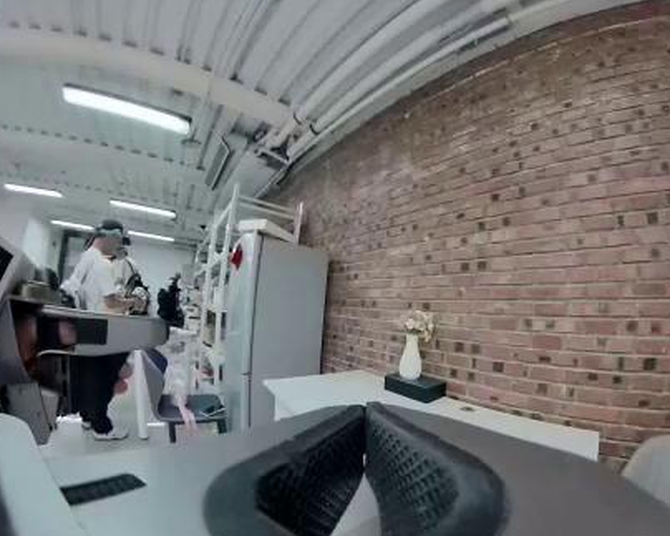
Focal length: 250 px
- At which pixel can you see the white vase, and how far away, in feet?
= (408, 354), 3.6 ft
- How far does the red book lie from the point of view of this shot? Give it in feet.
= Not found
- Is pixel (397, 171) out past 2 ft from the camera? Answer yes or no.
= Yes
